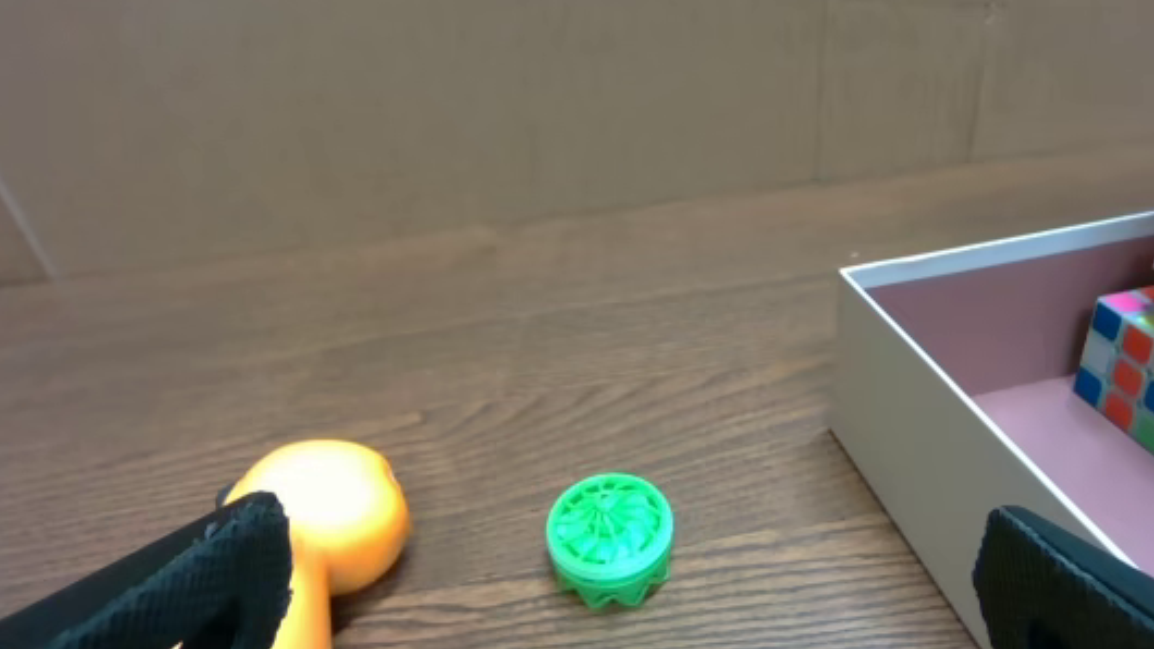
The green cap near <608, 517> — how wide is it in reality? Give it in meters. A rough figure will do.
Around 0.05 m, I'd say.
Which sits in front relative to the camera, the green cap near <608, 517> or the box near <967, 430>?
The box, by the look of it.
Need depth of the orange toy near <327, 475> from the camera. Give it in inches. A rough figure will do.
Somewhere near 11 in.
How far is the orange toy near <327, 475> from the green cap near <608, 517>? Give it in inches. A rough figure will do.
It's about 4 in.
